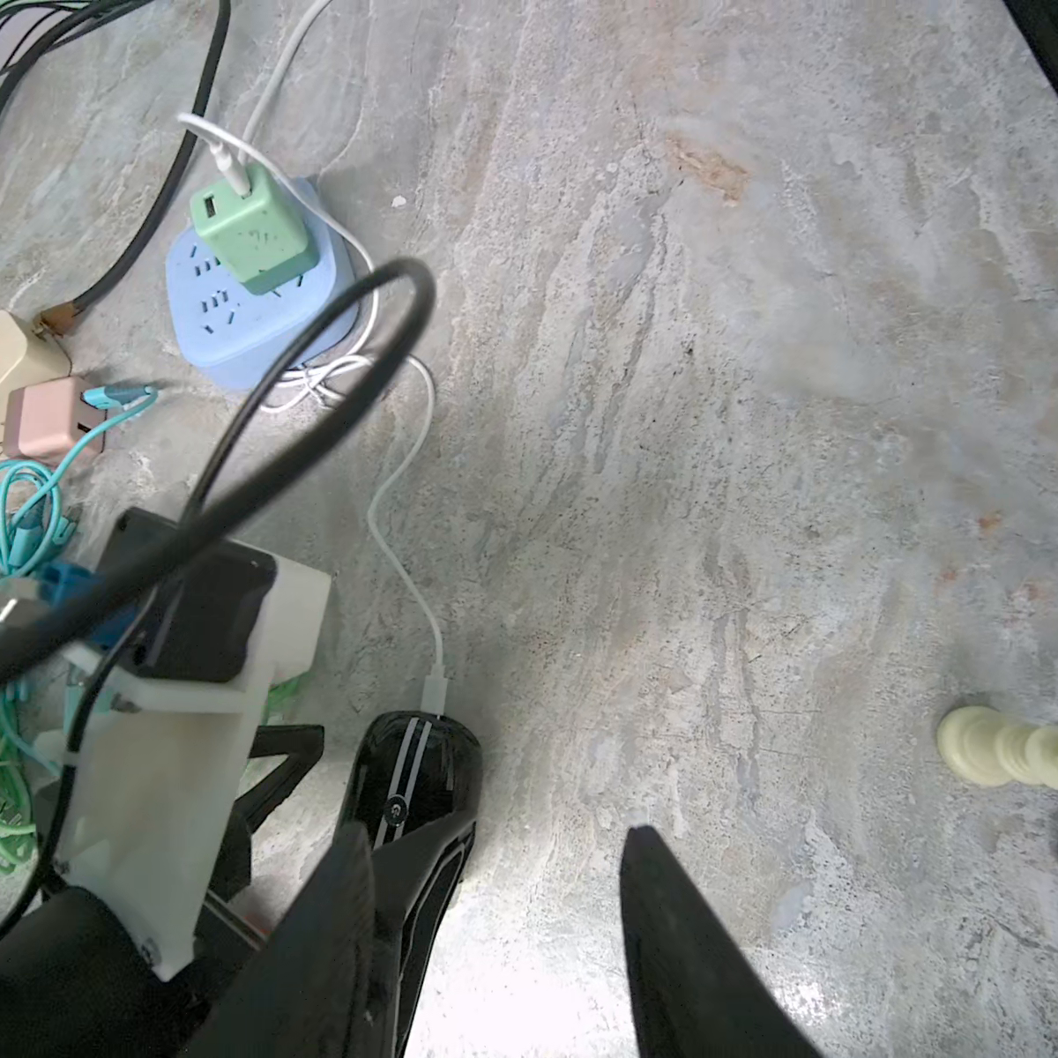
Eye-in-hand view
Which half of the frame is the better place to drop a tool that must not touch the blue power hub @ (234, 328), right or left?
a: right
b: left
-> a
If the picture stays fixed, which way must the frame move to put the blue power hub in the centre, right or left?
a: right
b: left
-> b
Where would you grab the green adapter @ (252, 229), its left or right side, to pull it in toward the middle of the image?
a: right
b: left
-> a
